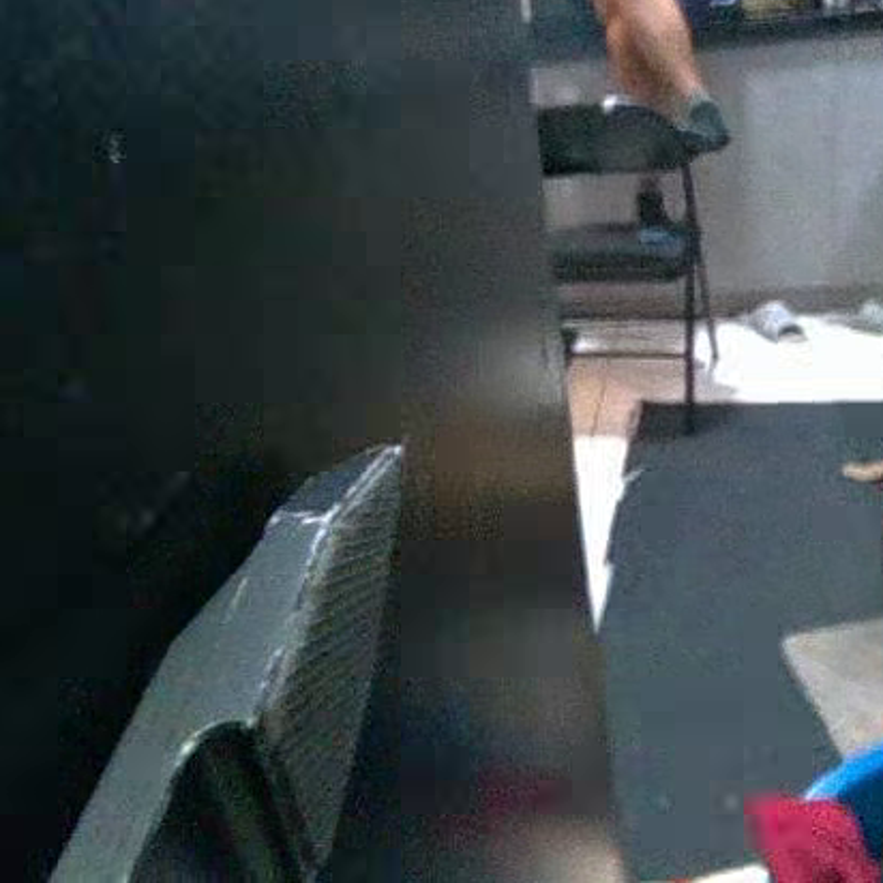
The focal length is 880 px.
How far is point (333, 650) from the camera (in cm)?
8.3
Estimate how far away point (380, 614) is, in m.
0.100
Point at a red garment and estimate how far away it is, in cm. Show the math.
Location: (806, 841)
Edge pixels: (751, 839), (862, 839)
Apparent size = 862 - 751 = 111 px
Real size: about 6.5 cm
Depth = focal length * real size / apparent size = 880 * 6.5 / 111 = 51.5 cm
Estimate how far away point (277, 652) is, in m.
0.071
